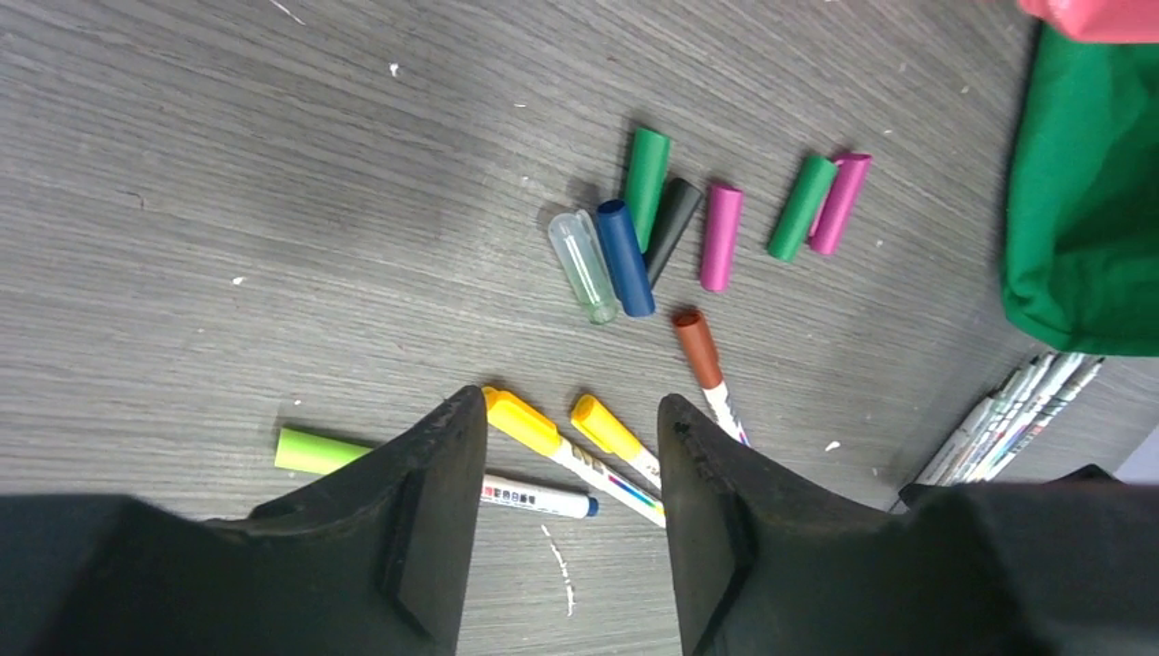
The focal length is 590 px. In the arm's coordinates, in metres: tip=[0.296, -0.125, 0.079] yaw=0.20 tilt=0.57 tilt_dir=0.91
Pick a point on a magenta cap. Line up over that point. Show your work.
Magenta cap: pixel (726, 198)
Going straight down, the gripper lands at: (487, 299)
Error right in the image ≈ 0.086 m
Error up in the image ≈ 0.026 m
Image right, in the arm's axes = (cos(yaw), sin(yaw)) = (cos(0.20), sin(0.20)) = (0.980, 0.199)
Image up, in the arm's axes = (-sin(yaw), cos(yaw)) = (-0.199, 0.980)
Move = error right · image right + error up · image up = 0.086 · (0.980, 0.199) + 0.026 · (-0.199, 0.980) = (0.079, 0.043) m
Goal = tip + move = (0.296, -0.125) + (0.079, 0.043) = (0.375, -0.082) m
Length of the move = √(0.079² + 0.043²) = 0.090 m
Already lined up (within 0.02 m)? 0.090 ≥ 0.02, so no
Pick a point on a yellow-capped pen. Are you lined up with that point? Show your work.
Yellow-capped pen: pixel (593, 420)
Going straight down, the gripper lands at: (487, 299)
Error right in the image ≈ 0.036 m
Error up in the image ≈ -0.057 m
Image right, in the arm's axes = (cos(yaw), sin(yaw)) = (cos(0.20), sin(0.20)) = (0.980, 0.199)
Image up, in the arm's axes = (-sin(yaw), cos(yaw)) = (-0.199, 0.980)
Move = error right · image right + error up · image up = 0.036 · (0.980, 0.199) + (-0.057) · (-0.199, 0.980) = (0.047, -0.049) m
Goal = tip + move = (0.296, -0.125) + (0.047, -0.049) = (0.343, -0.174) m
Length of the move = √(0.047² + (-0.049)²) = 0.068 m
Lined up (within 0.02 m)? 0.068 ≥ 0.02, so no
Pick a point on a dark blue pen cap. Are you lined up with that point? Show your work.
Dark blue pen cap: pixel (614, 217)
Going straight down, the gripper lands at: (487, 299)
Error right in the image ≈ 0.037 m
Error up in the image ≈ 0.029 m
Image right, in the arm's axes = (cos(yaw), sin(yaw)) = (cos(0.20), sin(0.20)) = (0.980, 0.199)
Image up, in the arm's axes = (-sin(yaw), cos(yaw)) = (-0.199, 0.980)
Move = error right · image right + error up · image up = 0.037 · (0.980, 0.199) + 0.029 · (-0.199, 0.980) = (0.030, 0.036) m
Goal = tip + move = (0.296, -0.125) + (0.030, 0.036) = (0.326, -0.089) m
Length of the move = √(0.030² + 0.036²) = 0.047 m
Lined up (within 0.02 m)? 0.047 ≥ 0.02, so no
